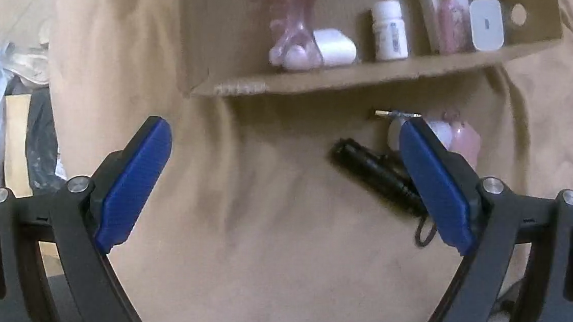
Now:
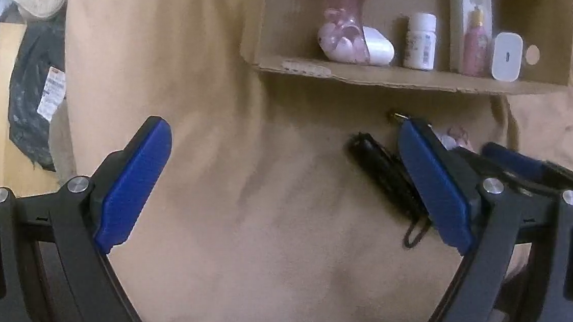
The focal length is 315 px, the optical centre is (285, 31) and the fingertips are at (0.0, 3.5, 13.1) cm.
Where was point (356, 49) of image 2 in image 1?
[309, 55]
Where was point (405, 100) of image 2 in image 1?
[386, 95]
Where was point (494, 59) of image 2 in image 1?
[473, 30]
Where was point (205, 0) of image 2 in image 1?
[162, 38]
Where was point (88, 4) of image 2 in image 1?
[62, 63]
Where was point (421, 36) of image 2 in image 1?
[386, 26]
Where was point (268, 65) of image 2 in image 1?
[204, 92]
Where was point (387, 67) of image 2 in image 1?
[351, 66]
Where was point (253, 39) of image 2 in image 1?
[190, 71]
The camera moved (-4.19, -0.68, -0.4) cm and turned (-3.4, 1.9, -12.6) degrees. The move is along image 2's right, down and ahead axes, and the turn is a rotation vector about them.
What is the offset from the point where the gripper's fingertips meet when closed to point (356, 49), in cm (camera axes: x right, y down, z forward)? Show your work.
Match in image 1: (309, 55)
Lens distortion: small
Without the rotation = (309, 55) rotated by (3.4, -1.9, 12.6) degrees = (295, 40)
Shift in x = 295 − 356 = -61 px
Pixels from centre = 295 − 285 = 10 px
Depth = (focal length × move right − pixels from centre × move ahead) / shift = (315 × (-4.19) − 10 × (-0.4)) / (-61) = (-1319.85 − (-4)) / (-61) = -1315.85 / (-61) = 21.6 cm
Right of the camera = (x − centre x) × depth / focal length = (356 − 285) × 21.6 / 315 = 4.9 cm
Down from the camera = (y − centre y) × depth / focal length = (49 − 31) × 21.6 / 315 = 1.2 cm
Offset = (right, down, depth) − fingertips = (4.9, 1.2, 21.6) − (0.0, 3.5, 13.1) = (4.9, -2.3, 8.5) cm
Between the fingers? no
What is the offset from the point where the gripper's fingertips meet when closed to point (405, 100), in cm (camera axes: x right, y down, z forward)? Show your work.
Match in image 1: (386, 95)
Lens distortion: too large to triangulate
Estimated depth ≈ 24.9 cm
Right of the camera ≈ 10.2 cm
Down from the camera ≈ 5.9 cm
Offset = (right, down, depth) − fingertips = (10.2, 5.9, 24.9) − (0.0, 3.5, 13.1) = (10.2, 2.4, 11.8) cm
Between the fingers? no
